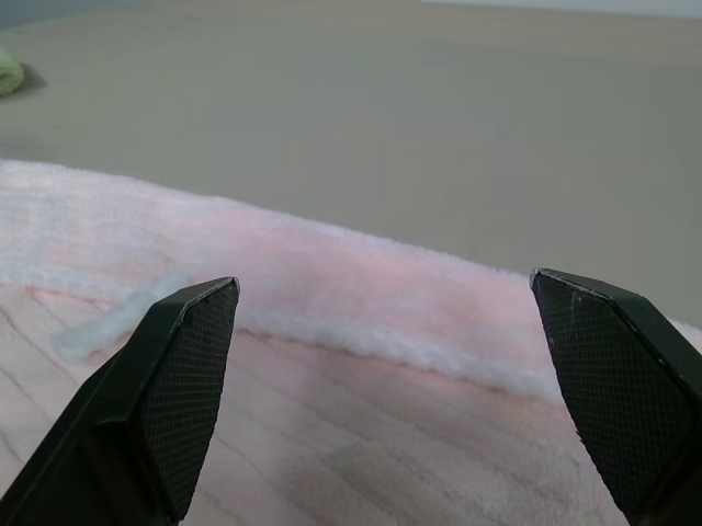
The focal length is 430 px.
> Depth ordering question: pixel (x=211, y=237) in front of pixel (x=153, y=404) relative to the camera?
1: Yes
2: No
2
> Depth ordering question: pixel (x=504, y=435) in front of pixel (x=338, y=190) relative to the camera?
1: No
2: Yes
2
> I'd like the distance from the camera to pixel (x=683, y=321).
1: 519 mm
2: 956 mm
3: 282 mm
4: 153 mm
4
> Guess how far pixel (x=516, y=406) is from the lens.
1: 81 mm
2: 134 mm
2
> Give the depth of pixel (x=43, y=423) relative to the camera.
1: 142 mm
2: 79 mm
1
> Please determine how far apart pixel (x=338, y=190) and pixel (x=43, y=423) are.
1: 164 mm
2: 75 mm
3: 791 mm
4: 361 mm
1
